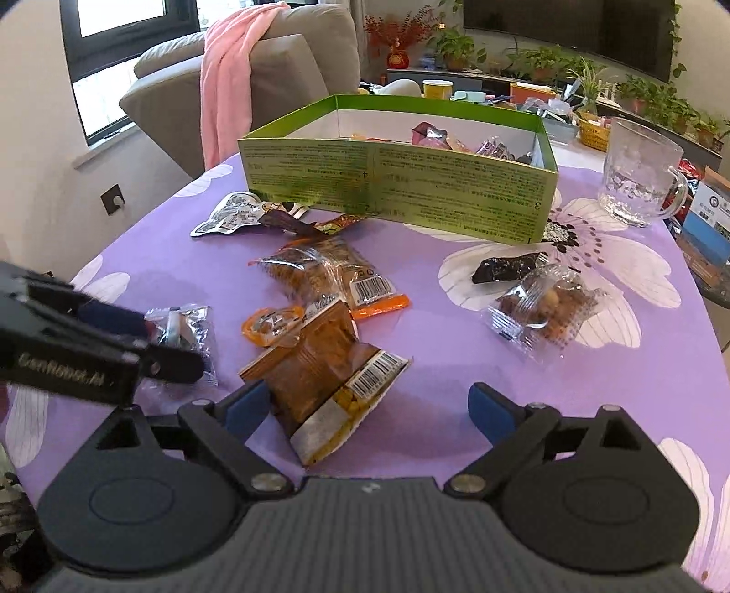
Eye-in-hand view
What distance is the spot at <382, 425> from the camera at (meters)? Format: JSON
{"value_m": 0.151}

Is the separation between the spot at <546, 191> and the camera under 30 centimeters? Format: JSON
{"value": true}

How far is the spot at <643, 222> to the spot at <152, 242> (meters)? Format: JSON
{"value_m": 0.505}

